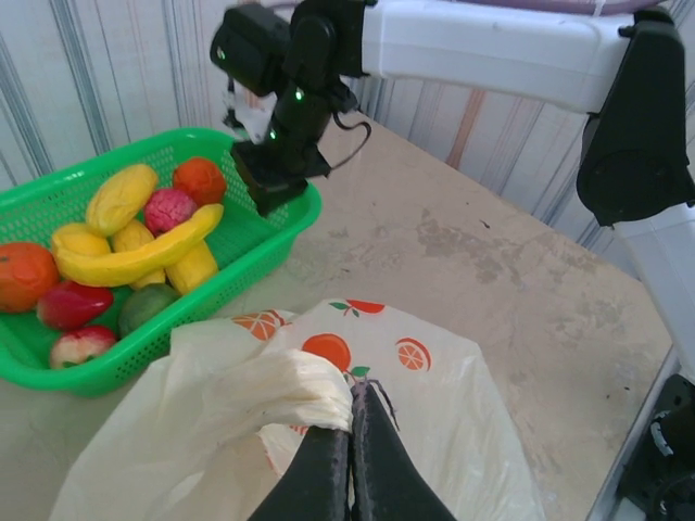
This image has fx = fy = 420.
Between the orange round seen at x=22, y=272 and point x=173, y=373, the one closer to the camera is point x=173, y=373.
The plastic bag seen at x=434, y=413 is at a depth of 37.2 centimeters.
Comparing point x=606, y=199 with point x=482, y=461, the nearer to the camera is point x=606, y=199.
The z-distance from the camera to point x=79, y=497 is 29.0 centimeters.
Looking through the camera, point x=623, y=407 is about 49.1 centimeters away.
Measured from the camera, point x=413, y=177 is 77.8 centimeters away.
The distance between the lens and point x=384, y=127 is 90.6 centimeters.
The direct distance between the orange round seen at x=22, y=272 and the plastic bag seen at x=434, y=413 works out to 43.0 centimeters.
